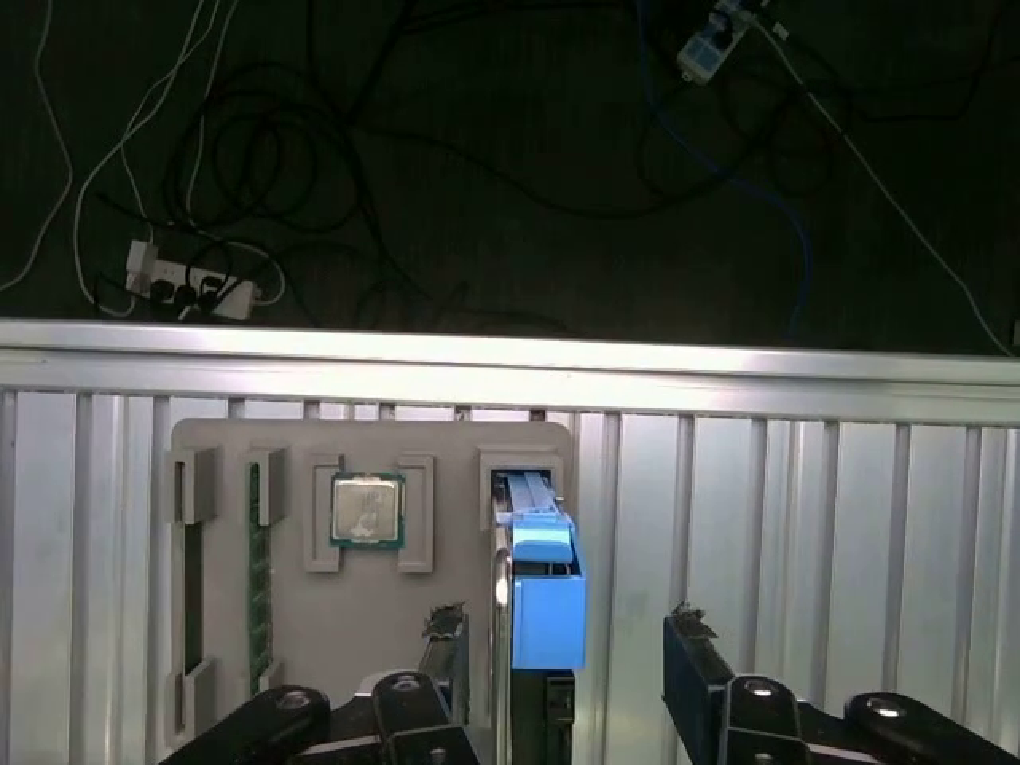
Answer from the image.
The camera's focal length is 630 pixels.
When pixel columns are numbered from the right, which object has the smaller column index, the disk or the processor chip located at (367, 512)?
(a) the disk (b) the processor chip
a

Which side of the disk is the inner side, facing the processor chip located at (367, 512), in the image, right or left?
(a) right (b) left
b

